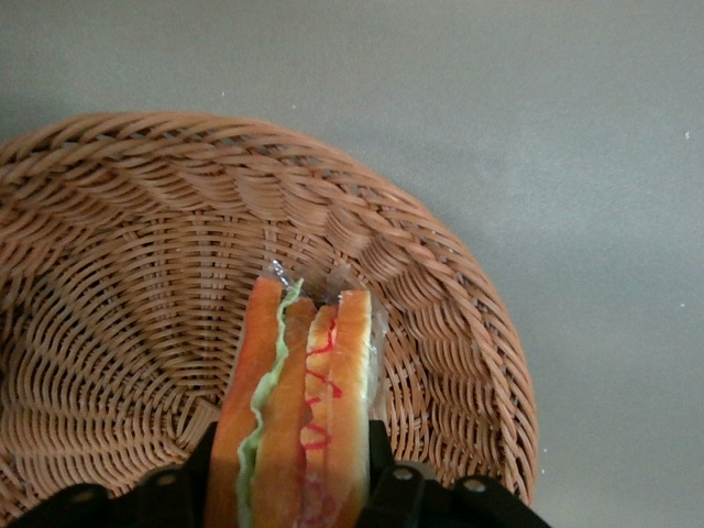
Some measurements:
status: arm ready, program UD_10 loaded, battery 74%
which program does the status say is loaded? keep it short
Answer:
UD_10
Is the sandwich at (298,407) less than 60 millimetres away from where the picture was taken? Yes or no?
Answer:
No
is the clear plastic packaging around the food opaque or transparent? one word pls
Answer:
Transparent
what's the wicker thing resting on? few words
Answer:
a plain grey surface
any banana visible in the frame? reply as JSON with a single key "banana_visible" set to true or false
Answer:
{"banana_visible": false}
